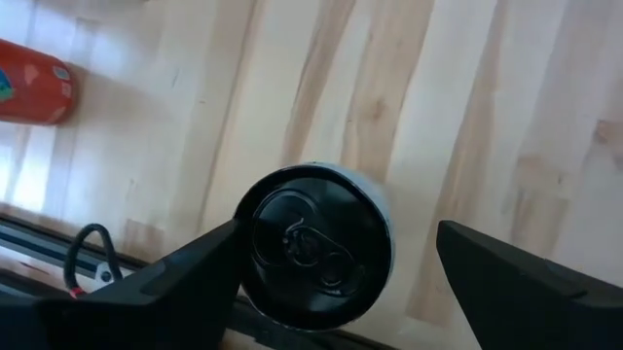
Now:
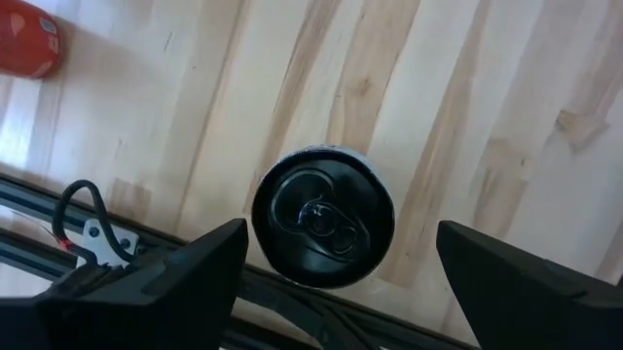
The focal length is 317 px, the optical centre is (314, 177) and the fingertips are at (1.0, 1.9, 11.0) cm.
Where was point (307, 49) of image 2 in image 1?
[315, 75]
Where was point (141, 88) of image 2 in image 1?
[151, 127]
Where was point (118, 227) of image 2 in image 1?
[128, 270]
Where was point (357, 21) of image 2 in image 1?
[365, 43]
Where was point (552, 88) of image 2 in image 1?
[585, 98]
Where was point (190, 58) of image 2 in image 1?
[197, 93]
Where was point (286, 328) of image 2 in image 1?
out of view
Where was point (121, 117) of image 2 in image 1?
[132, 156]
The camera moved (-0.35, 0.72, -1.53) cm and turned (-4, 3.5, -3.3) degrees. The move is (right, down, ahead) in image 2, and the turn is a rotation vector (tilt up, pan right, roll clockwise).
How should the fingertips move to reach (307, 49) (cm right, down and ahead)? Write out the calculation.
Match in image 1: (315, 75)
Lens distortion: small
Without the rotation = (315, 75) rotated by (4, -3.5, 3.3) degrees = (302, 50)
Shift in x = 302 - 307 = -5 px, too small to triangulate
Depth by eye ≈ 26.3 cm
Right of the camera ≈ -0.6 cm
Down from the camera ≈ -10.8 cm
From the fingertips = (right, down, depth) - fingertips = (-0.6, -10.8, 26.3) - (1.0, 1.9, 11.0) = (-1.6, -12.7, 15.3) cm
Would the fingertips close on that exact spot? no
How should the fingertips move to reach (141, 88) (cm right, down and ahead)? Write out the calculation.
Match in image 1: (151, 127)
Lens distortion: small
Without the rotation = (151, 127) rotated by (4, -3.5, 3.3) degrees = (127, 91)
Shift in x = 127 - 141 = -14 px
Pixels from centre = 127 - 314 = -187 px
Depth = (focal length · move right - pixels from centre · move ahead) / shift = (317 · (-0.35) - (-187) · (-1.53)) / (-14) = (-110.95 - 286.11) / (-14) = -397.06 / (-14) = 28.4 cm
Right of the camera ≈ -15.7 cm
Down from the camera ≈ -8.1 cm
From the fingertips = (right, down, depth) - fingertips = (-15.7, -8.1, 28.4) - (1.0, 1.9, 11.0) = (-16.7, -10.0, 17.4) cm
Would the fingertips close on that exact spot? no
